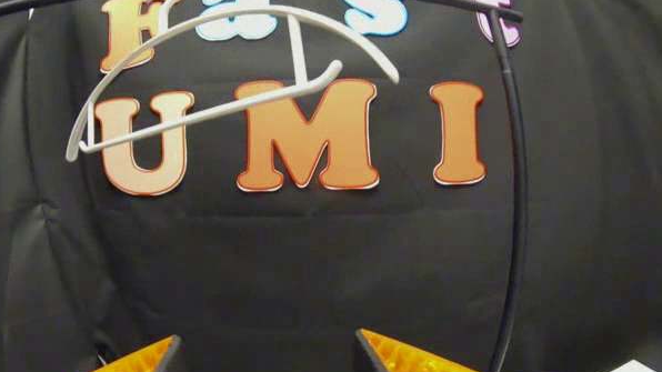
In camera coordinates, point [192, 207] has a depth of 96 cm.
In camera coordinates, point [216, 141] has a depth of 95 cm.
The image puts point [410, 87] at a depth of 97 cm.
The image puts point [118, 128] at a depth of 93 cm.
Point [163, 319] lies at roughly 98 cm from the camera.
